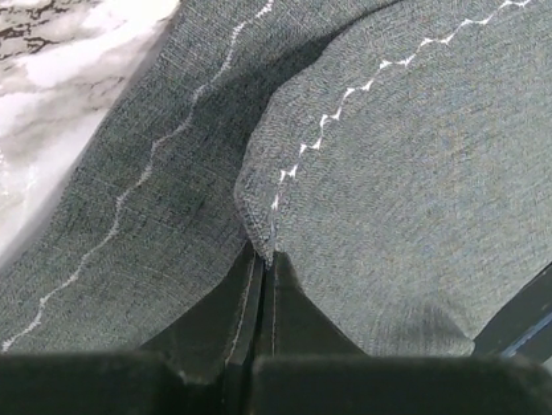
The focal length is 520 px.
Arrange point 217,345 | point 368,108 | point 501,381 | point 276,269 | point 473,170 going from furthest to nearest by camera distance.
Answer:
point 473,170 → point 368,108 → point 276,269 → point 217,345 → point 501,381

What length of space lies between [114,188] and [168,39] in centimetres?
5.4

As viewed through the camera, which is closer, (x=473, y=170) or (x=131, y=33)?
(x=131, y=33)

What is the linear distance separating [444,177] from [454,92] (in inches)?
1.73

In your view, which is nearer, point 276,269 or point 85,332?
point 276,269

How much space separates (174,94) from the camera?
170mm

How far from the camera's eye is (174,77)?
0.167 m

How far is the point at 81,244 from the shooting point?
0.183 meters

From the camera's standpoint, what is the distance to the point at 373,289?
0.271m

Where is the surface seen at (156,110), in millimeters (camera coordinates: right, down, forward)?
(-39, -32, 170)

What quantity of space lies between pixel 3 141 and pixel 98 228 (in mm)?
44

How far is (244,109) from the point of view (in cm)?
18.6

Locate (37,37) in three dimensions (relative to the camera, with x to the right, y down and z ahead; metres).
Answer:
(-0.066, -0.047, 0.144)

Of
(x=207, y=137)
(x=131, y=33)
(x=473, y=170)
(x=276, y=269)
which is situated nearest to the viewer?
(x=276, y=269)

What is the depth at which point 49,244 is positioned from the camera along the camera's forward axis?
0.582ft

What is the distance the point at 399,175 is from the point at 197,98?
107 millimetres

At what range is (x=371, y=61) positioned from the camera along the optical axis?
0.199 metres

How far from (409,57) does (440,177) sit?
0.069 metres

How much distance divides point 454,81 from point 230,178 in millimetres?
109

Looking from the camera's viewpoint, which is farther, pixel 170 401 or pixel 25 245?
pixel 25 245

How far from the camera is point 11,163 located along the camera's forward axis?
0.519 feet

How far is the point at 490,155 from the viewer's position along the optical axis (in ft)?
0.856

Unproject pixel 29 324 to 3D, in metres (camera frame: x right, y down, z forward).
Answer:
(-0.089, 0.042, 0.189)
